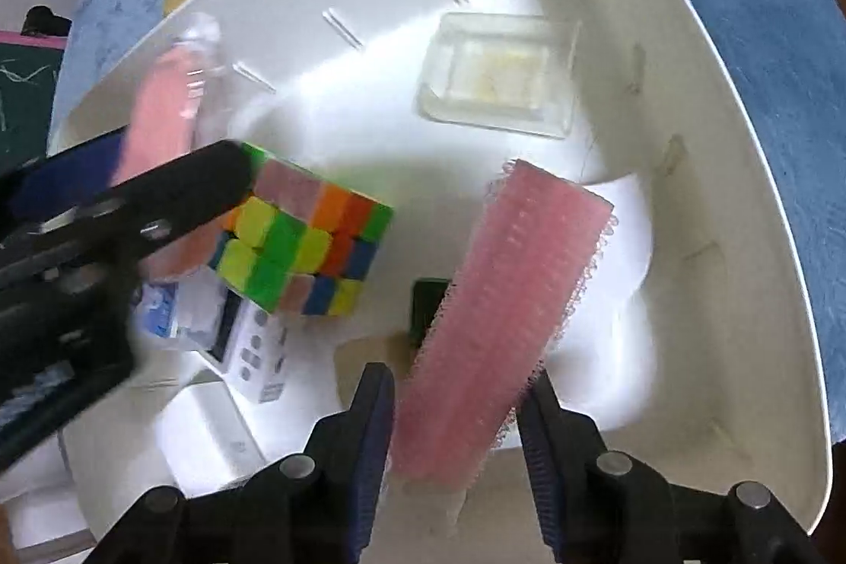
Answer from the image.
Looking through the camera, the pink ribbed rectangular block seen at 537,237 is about 90 mm away.
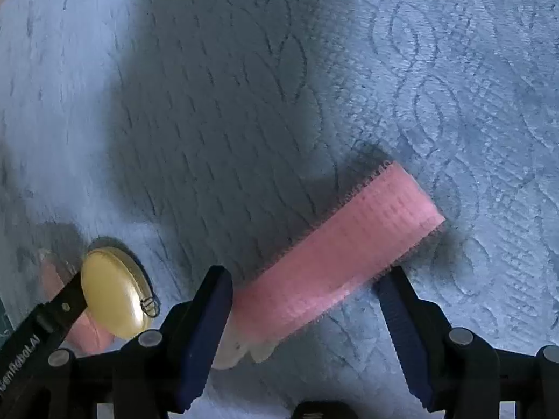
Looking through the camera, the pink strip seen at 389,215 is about 100 mm away.
